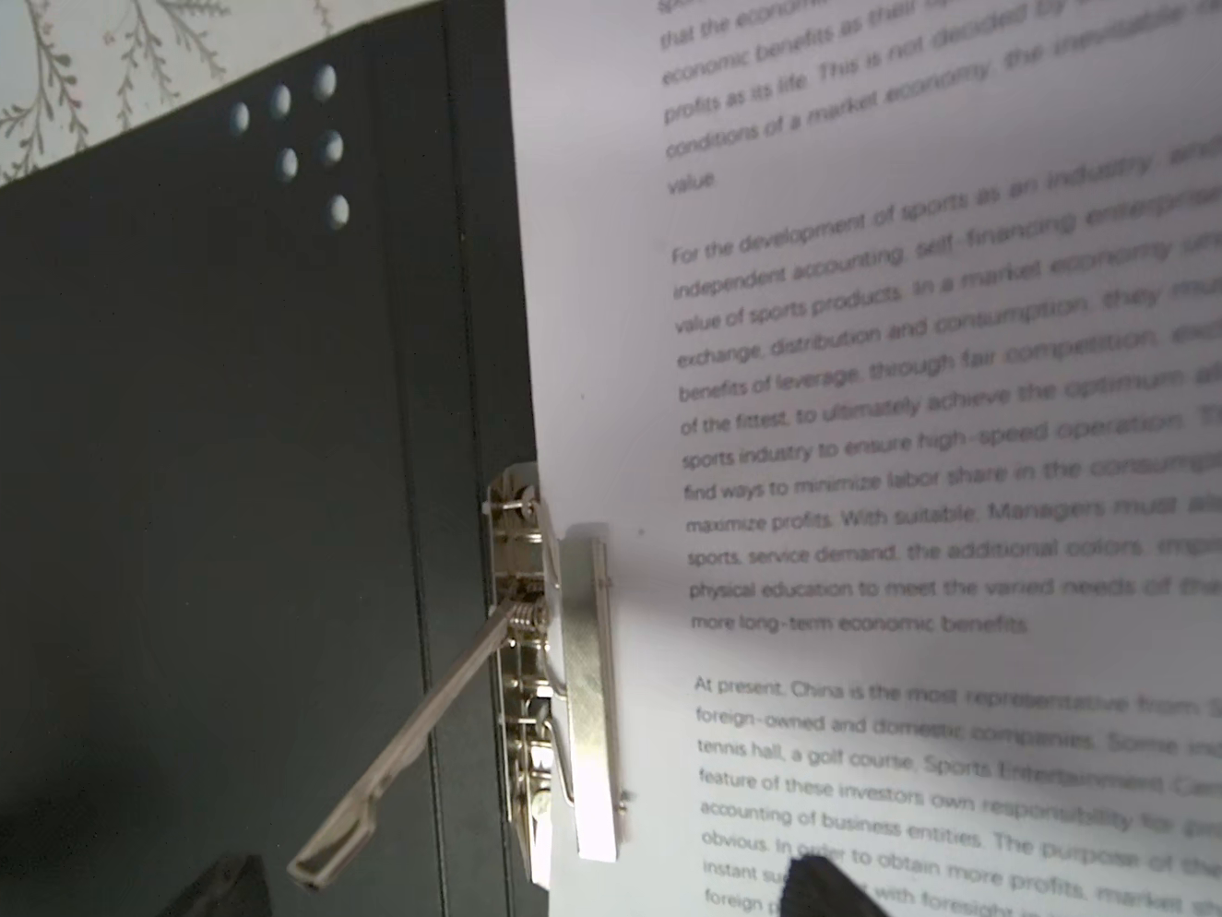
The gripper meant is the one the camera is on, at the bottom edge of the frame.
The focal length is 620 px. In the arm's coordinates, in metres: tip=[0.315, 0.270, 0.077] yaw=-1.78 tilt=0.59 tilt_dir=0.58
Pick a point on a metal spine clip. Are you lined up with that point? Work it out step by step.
Metal spine clip: pixel (567, 672)
Going straight down, the gripper lands at: (623, 751)
Error right in the image ≈ -0.013 m
Error up in the image ≈ 0.017 m
Image right, in the arm's axes = (cos(yaw), sin(yaw)) = (cos(-1.78), sin(-1.78)) = (-0.208, -0.978)
Image up, in the arm's axes = (-sin(yaw), cos(yaw)) = (0.978, -0.208)
Move = error right · image right + error up · image up = -0.013 · (-0.208, -0.978) + 0.017 · (0.978, -0.208) = (0.019, 0.009) m
Goal = tip + move = (0.315, 0.270) + (0.019, 0.009) = (0.334, 0.279) m
Length of the move = √(0.019² + 0.009²) = 0.021 m
Lined up (within 0.02 m)? 0.021 ≥ 0.02, so no
